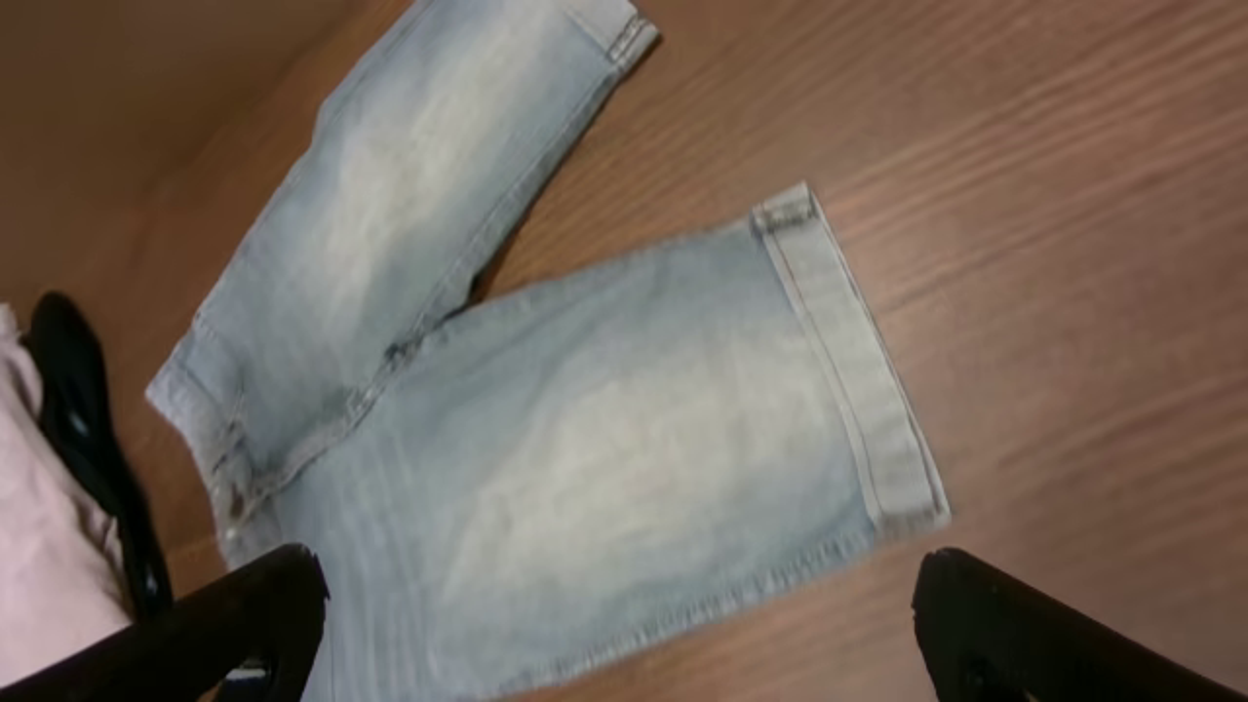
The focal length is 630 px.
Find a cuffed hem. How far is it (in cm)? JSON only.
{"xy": [903, 490], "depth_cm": 32.7}
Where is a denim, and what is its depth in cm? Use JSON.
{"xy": [570, 465], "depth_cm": 41.1}
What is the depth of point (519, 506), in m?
0.42
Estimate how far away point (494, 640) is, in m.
0.42
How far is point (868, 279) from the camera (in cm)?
34.6
